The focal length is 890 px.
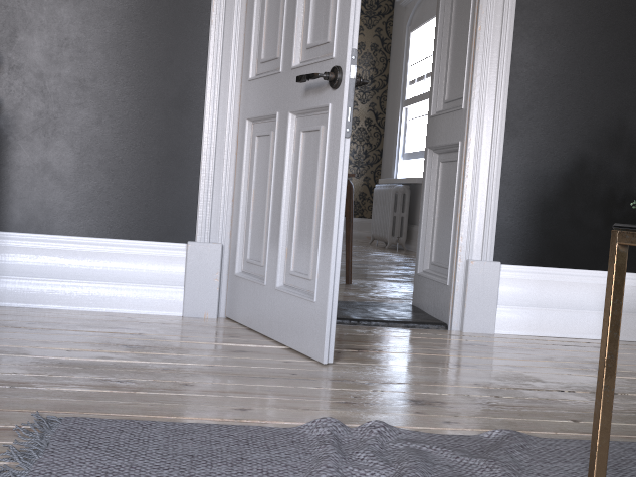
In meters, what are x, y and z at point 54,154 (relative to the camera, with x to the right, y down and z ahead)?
(-1.16, -0.37, 3.88)

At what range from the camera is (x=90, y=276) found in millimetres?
3908

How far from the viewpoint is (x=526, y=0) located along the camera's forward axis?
4.18 meters

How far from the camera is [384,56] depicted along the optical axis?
13289 mm

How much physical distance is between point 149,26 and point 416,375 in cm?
197

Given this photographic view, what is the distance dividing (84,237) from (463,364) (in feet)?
5.72

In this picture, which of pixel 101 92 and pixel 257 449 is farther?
pixel 101 92

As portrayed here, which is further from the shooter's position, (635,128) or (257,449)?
(635,128)

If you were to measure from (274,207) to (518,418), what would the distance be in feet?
4.63

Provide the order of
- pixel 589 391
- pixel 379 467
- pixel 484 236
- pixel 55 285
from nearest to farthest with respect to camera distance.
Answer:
pixel 379 467, pixel 589 391, pixel 55 285, pixel 484 236

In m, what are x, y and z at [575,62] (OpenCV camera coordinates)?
(1.20, -0.82, 4.24)

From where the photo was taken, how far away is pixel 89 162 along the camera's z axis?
3.90 meters

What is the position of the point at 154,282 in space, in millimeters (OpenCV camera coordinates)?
(-733, 198, 3955)

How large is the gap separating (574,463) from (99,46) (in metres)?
2.74

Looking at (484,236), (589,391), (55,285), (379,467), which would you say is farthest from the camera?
(484,236)

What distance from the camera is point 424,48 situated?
11.6m

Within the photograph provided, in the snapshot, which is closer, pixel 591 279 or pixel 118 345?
pixel 118 345

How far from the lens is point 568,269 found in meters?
4.29

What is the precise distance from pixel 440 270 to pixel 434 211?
354 mm

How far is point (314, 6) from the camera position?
3.33m

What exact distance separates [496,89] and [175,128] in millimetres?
1486

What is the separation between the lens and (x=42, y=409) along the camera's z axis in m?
2.18

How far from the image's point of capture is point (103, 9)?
3874 millimetres
